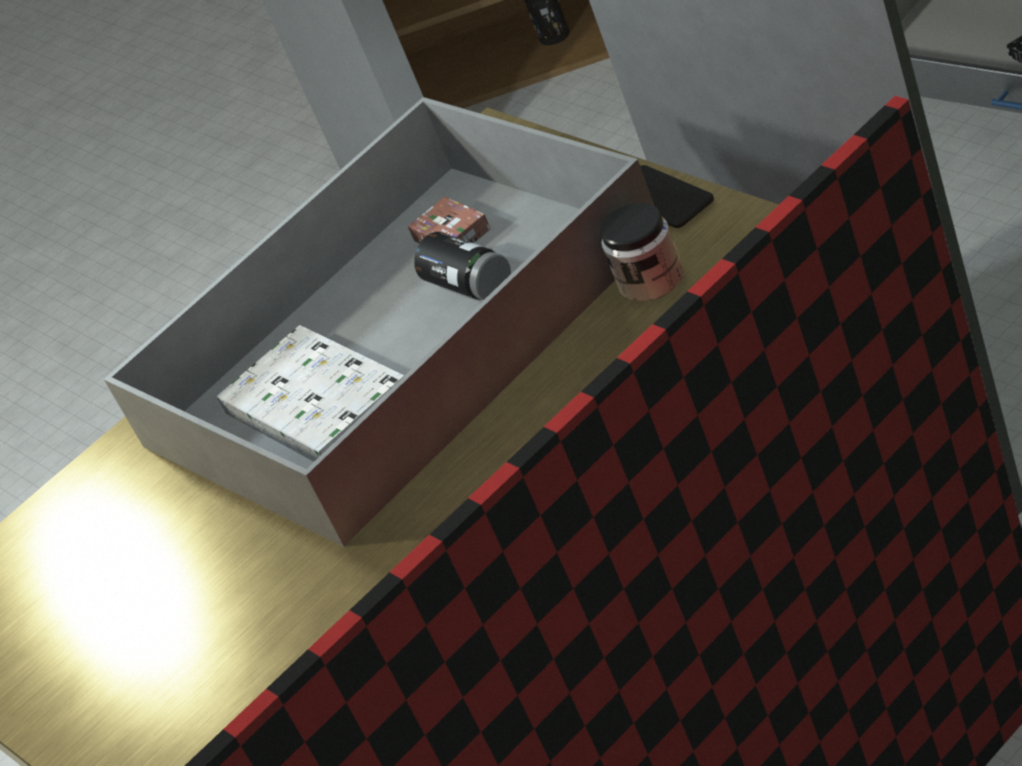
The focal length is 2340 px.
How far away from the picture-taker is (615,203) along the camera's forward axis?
2.90 m

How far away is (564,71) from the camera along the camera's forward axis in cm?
480.8

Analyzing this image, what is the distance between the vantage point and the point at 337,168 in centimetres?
482.4

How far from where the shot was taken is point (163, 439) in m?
2.93

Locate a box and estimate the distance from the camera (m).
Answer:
[450,221], 3.097 m

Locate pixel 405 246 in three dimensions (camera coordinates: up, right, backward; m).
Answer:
(0.183, -0.141, -3.137)

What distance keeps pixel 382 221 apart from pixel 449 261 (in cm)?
23.3

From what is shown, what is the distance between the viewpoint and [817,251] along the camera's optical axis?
2604 mm

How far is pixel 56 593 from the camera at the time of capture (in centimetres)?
284.2

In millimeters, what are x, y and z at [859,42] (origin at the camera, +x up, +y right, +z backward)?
(440, 450, -3021)

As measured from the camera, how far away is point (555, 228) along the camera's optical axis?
3.06 metres

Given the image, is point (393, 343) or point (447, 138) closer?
point (393, 343)

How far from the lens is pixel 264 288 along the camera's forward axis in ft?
10.05

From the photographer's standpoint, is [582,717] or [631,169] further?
[631,169]

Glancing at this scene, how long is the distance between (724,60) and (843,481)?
763 millimetres

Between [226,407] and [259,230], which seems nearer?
[226,407]

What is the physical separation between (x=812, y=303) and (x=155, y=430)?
0.85 metres

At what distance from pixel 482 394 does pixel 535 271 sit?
162mm
